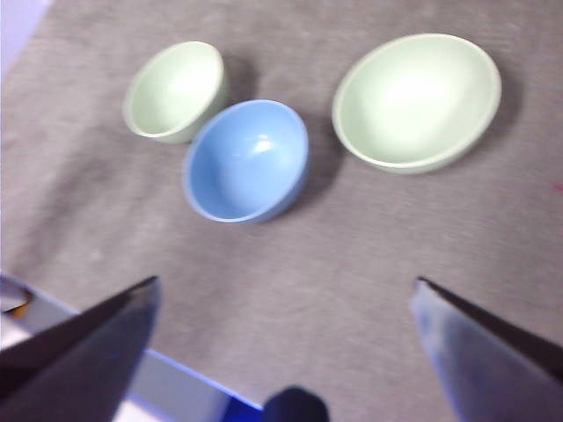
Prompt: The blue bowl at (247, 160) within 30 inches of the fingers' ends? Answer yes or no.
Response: Yes

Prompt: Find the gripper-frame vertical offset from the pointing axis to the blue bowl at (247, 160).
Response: Down by 1.6 inches

